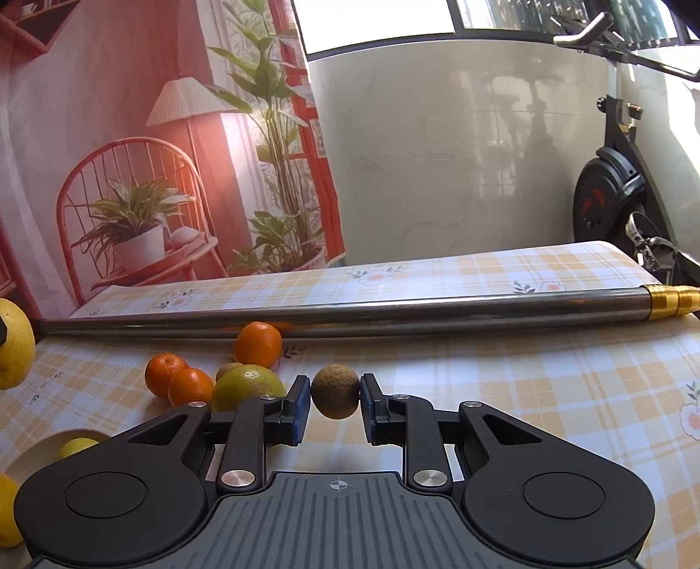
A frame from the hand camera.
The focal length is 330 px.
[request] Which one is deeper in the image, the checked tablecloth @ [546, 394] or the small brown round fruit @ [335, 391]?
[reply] The checked tablecloth.
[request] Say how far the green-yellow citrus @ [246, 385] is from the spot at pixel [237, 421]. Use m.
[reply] 0.094 m.
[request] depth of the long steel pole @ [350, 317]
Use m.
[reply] 0.247 m.
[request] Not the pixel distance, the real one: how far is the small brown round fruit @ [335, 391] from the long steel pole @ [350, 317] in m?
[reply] 0.121 m.
